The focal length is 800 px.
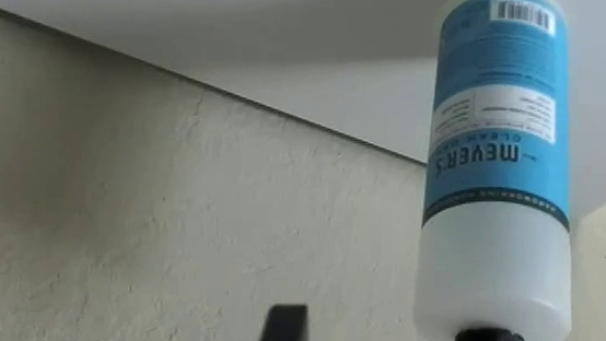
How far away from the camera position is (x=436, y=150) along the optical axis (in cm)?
34.3

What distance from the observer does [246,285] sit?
0.46 meters

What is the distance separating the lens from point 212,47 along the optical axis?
18.44 inches

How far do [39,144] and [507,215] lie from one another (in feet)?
0.88

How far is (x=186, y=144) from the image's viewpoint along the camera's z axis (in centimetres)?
48.6

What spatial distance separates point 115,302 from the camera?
1.398 feet

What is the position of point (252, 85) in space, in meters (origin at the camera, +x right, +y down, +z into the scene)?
(-0.029, -0.050, 0.490)

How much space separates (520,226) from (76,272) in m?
0.24

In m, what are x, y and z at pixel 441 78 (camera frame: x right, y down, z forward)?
(0.063, -0.042, 0.368)

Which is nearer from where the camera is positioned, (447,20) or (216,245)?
(447,20)

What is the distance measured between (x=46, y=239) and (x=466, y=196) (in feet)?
0.76

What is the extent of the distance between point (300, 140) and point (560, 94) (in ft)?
0.66

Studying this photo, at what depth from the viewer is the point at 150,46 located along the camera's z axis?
1.561ft

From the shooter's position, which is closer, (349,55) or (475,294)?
(475,294)

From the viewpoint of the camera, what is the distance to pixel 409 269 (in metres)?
0.50

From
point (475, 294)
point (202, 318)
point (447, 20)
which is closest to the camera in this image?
point (475, 294)

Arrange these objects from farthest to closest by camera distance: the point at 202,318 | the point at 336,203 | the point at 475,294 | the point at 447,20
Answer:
the point at 336,203 → the point at 202,318 → the point at 447,20 → the point at 475,294

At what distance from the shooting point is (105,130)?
47.3 centimetres

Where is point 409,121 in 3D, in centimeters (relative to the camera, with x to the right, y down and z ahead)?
(6.6, -3.0, 49.4)

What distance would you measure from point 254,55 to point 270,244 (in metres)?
0.11

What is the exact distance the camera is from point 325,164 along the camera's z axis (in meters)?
0.52
